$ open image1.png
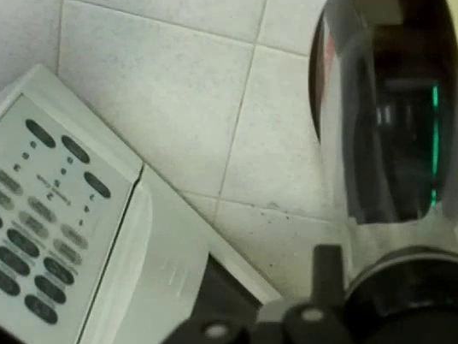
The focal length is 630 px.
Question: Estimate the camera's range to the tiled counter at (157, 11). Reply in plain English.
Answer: Close to 0.364 m.

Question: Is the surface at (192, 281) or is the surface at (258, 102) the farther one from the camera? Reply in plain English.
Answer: The surface at (258, 102) is deeper.

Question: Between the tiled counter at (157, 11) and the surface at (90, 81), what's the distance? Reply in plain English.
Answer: Roughly 0.060 m.

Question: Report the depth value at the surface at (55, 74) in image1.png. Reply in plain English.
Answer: I'd say 0.386 m.

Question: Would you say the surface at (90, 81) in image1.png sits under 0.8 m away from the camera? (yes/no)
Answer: yes

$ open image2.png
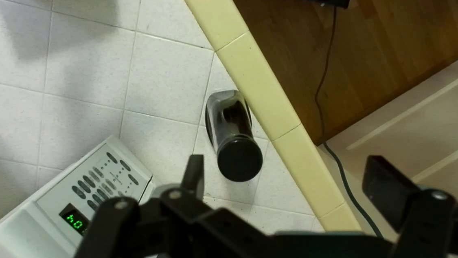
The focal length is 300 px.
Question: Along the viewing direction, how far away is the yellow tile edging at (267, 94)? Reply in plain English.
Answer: Roughly 0.430 m from the viewpoint.

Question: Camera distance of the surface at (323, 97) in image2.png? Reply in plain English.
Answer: 1.322 m or so.

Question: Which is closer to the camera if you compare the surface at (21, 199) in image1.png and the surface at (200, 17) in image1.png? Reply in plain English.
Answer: The nearer one is the surface at (21, 199) in image1.png.

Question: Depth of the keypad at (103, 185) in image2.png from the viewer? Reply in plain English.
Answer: I'd say 0.304 m.

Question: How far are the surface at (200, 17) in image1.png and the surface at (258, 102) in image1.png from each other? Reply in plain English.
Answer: It's about 0.061 m.

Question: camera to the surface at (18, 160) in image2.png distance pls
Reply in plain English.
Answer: Its depth is about 0.431 m.

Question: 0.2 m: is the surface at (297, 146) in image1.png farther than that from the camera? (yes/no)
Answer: yes

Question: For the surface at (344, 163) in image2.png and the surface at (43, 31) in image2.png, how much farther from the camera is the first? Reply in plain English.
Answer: About 0.779 m.

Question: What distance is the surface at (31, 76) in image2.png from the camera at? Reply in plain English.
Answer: I'd estimate 0.404 m.

